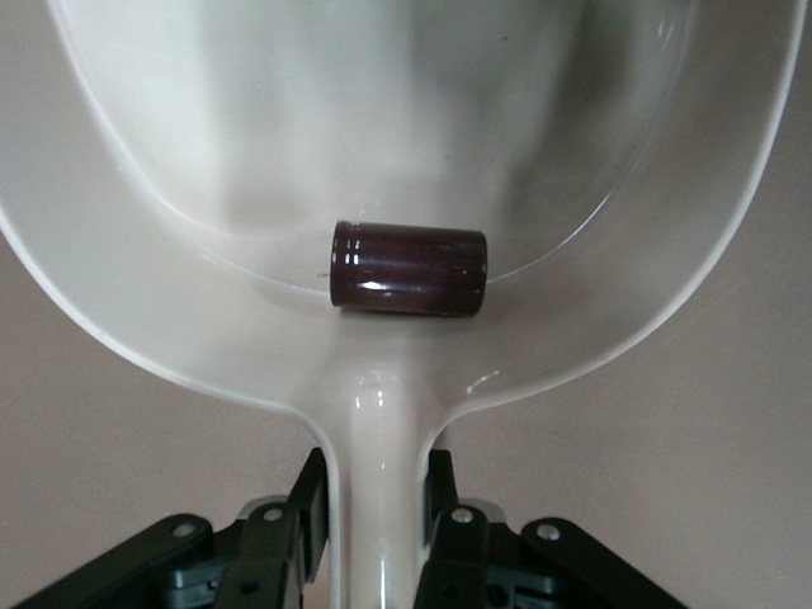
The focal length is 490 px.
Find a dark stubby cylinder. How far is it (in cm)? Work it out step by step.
Pixel: (390, 267)
Opposite edges: (331, 263), (485, 275)
Span in the image = √((485 - 331)² + (275 - 263)²) = 154 px
True span ≈ 4.9 cm
Depth = focal length · true span / span in the image = 490 · 4.9 / 154 = 15.6 cm
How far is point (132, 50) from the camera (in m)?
0.158
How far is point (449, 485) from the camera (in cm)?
13.6
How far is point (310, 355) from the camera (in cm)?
15.9
